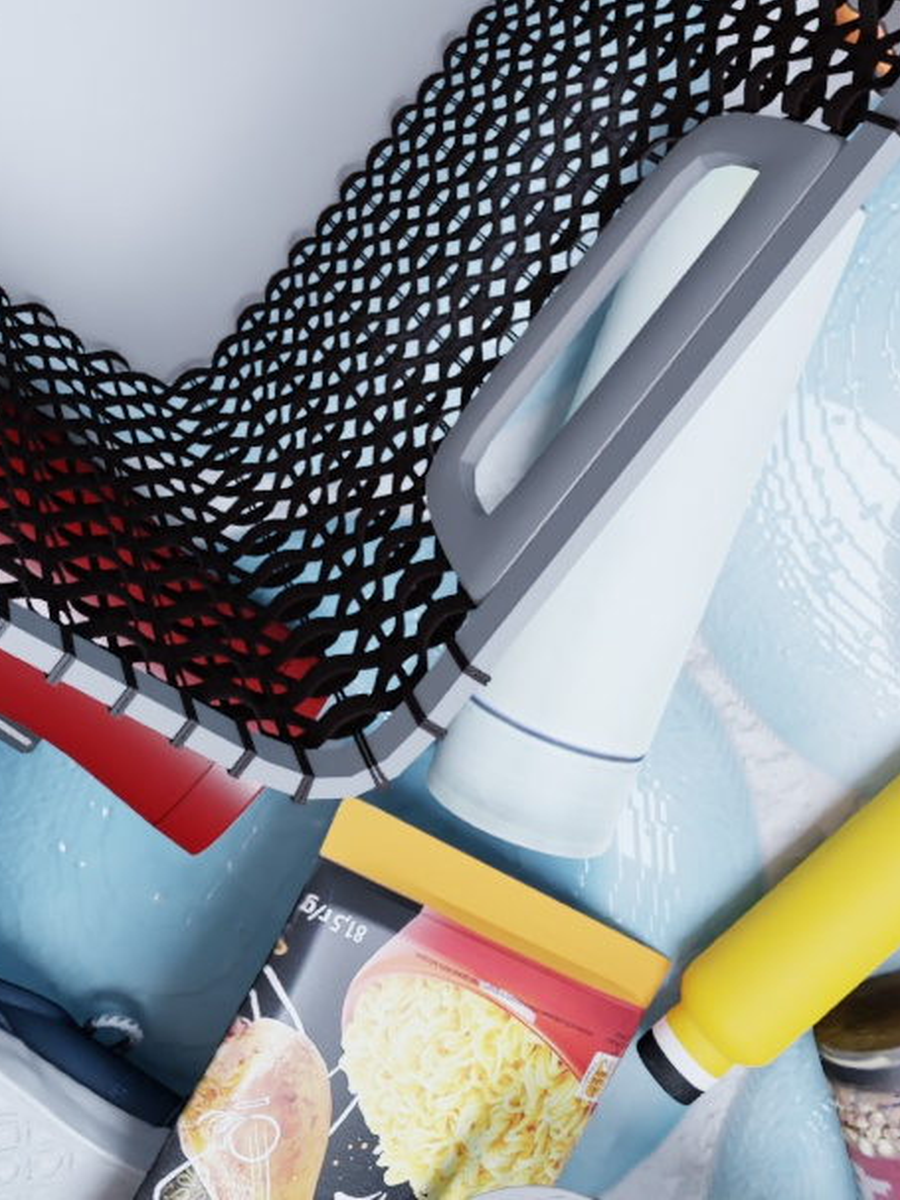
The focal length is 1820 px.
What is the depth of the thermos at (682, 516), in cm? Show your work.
Edges: (752, 171), (486, 835)
Physical span across the view ≈ 23.1 cm
Apparent span = √((752 − 486)² + (835 − 171)²) = 715 px
Depth = focal length × physical span ÷ apparent span = 1820 × 23.1 ÷ 715 = 58.8 cm
